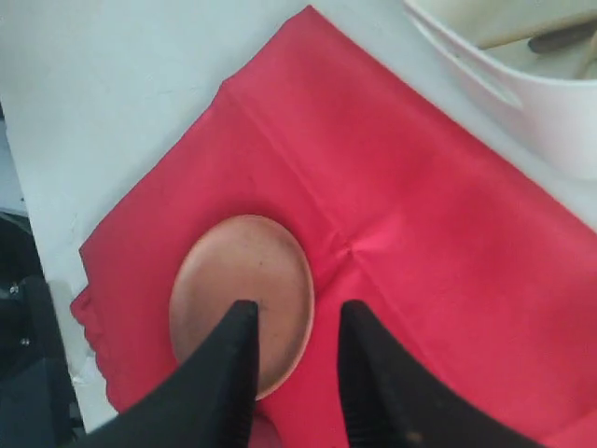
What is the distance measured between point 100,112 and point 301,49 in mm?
327

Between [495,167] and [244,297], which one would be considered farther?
[244,297]

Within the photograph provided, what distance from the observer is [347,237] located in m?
0.350

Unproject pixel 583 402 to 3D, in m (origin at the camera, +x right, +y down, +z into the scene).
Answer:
(0.153, 0.105, 0.247)

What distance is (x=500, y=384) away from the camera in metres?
0.271

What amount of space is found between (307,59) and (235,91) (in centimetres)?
7.9

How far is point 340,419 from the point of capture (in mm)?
317

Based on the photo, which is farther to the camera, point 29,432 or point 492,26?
point 29,432

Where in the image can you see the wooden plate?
(241, 294)

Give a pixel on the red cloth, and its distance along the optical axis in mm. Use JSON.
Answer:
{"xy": [421, 234], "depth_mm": 320}

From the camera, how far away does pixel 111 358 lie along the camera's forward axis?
45.8 centimetres

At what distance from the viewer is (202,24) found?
544mm

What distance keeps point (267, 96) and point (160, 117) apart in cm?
16.8

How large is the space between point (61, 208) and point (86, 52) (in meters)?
0.243

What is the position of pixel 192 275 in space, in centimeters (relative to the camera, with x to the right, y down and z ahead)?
(-9.4, 6.3, 41.7)

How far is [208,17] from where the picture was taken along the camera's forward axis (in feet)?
1.781

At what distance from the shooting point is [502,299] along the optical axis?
282 millimetres

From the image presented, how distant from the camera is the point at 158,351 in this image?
0.423 metres

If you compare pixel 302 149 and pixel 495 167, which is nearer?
pixel 495 167
